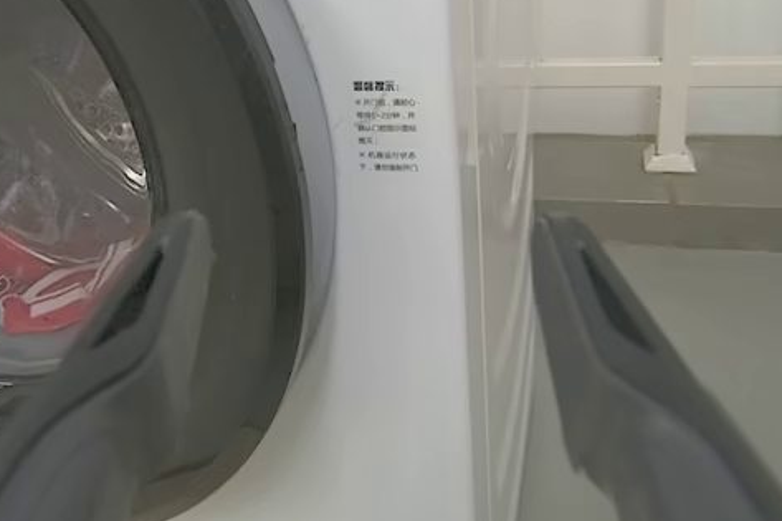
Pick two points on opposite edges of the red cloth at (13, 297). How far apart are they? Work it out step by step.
True span ≈ 6.5 cm
Opposite edges: (8, 331), (24, 241)
Span in pixels = sqrt((24 - 8)^2 + (331 - 241)^2) = 91 px
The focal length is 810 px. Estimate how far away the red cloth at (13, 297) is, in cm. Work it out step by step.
Distance = focal length * true span / span in pixels = 810 * 6.5 / 91 = 57.9 cm
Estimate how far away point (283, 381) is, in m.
0.393
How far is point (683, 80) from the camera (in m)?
1.274
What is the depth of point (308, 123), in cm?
37.3
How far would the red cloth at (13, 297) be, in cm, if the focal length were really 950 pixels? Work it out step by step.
Distance = focal length * true span / span in pixels = 950 * 6.5 / 91 = 67.9 cm
